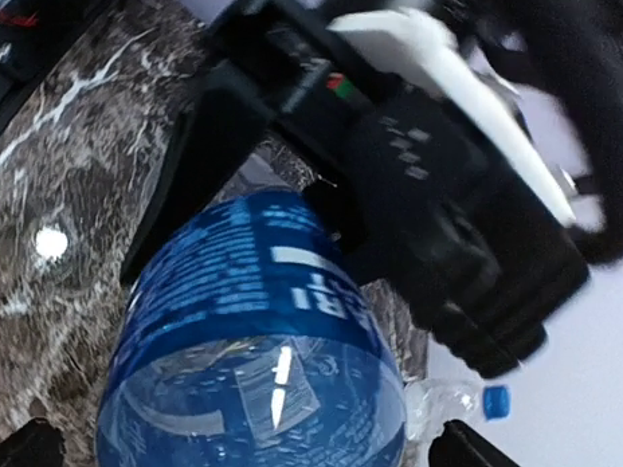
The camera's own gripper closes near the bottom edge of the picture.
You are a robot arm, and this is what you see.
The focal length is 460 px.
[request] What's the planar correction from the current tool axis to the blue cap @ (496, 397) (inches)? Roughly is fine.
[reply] right: 8 in, down: 7 in
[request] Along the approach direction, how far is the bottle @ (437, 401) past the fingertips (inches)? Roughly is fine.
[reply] 7 in
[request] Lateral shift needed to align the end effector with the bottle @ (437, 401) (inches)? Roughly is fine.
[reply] right: 6 in
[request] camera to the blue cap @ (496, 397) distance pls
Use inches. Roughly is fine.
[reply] 13 in
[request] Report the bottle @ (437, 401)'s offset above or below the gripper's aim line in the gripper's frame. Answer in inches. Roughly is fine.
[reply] down: 8 in
